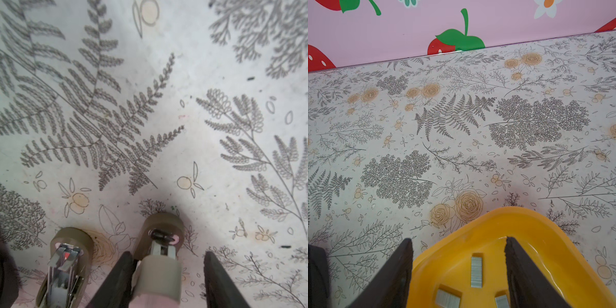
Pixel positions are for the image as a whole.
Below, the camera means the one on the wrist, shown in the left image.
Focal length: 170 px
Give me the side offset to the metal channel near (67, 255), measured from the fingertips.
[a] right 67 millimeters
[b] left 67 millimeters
b
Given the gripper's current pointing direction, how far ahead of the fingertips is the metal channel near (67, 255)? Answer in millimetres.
15 millimeters
